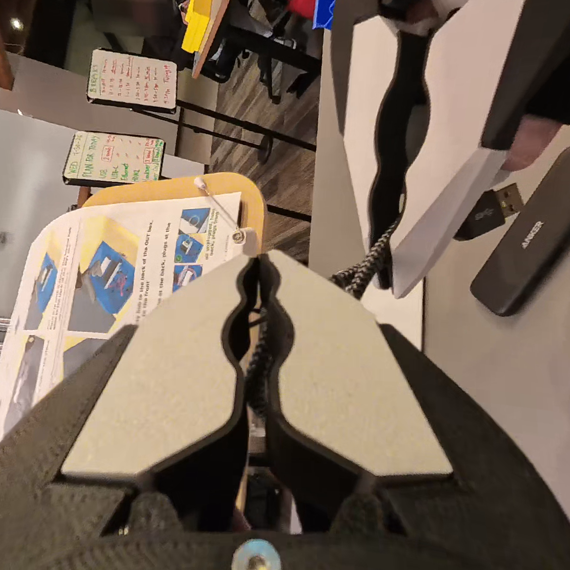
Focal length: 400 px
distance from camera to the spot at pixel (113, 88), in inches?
57.5 inches
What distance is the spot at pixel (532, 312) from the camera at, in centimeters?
29.4 centimeters
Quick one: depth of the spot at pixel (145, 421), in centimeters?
7.0 centimeters
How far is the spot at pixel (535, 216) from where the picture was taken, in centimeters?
29.1 centimeters
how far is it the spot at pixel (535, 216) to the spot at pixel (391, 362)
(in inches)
10.3 inches
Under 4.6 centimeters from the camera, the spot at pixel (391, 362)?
no
